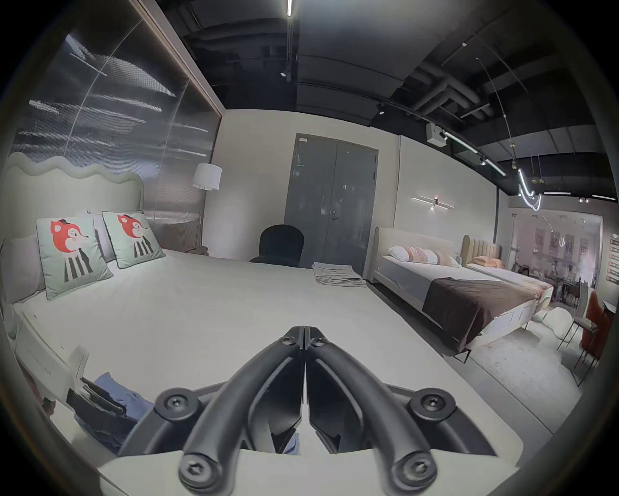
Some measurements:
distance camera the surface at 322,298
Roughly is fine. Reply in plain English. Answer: 836 mm, roughly.
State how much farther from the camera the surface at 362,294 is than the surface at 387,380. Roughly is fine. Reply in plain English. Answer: 601 mm, approximately.
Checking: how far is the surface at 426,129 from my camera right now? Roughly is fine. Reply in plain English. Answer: I'd estimate 2778 mm.
